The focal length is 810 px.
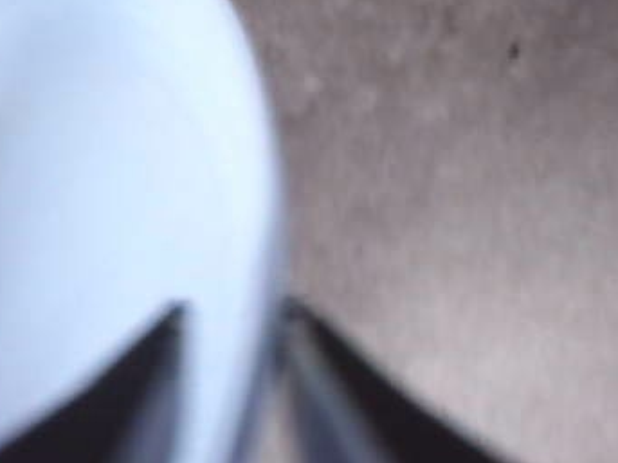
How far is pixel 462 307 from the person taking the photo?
1.013 feet

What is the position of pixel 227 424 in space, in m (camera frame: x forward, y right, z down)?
(0.126, -0.012, 0.029)

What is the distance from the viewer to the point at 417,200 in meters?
0.31

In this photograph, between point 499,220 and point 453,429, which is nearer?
point 453,429

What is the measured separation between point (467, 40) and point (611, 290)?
99mm

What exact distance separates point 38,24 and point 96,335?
7.4 centimetres

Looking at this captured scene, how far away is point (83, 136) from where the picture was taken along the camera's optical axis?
7.17 inches

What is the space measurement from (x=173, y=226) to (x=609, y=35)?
17.9 cm

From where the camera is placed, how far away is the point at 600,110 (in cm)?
28.0

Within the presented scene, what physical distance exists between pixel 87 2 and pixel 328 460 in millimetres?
125

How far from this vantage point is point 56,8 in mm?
183

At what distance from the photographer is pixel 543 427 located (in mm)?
306

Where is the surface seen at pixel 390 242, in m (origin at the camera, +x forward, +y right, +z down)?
(0.314, 0.031, 0.004)

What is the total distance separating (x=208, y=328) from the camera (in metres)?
0.14

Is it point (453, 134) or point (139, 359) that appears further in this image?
point (453, 134)

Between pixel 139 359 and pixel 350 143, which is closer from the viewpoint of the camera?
pixel 139 359

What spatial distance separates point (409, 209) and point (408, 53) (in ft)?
0.19

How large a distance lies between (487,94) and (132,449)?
0.765 ft

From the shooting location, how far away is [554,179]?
29.0 cm

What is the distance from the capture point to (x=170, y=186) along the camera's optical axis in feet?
0.56

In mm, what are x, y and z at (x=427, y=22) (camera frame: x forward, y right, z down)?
(295, 43, -76)

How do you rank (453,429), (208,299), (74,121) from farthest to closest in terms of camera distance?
(74,121) > (208,299) > (453,429)

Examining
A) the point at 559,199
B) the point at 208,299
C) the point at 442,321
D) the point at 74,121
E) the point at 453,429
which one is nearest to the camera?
the point at 453,429
